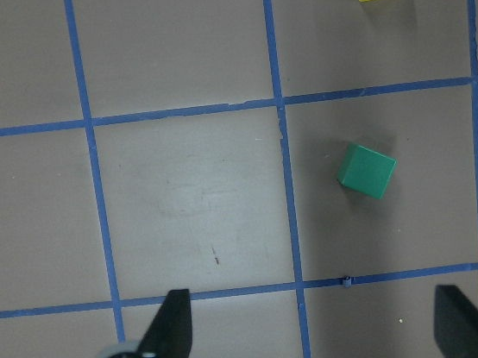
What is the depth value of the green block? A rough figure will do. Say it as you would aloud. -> four hundred forty-nine millimetres
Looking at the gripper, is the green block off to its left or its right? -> right
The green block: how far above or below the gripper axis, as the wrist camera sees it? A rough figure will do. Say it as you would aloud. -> up five millimetres
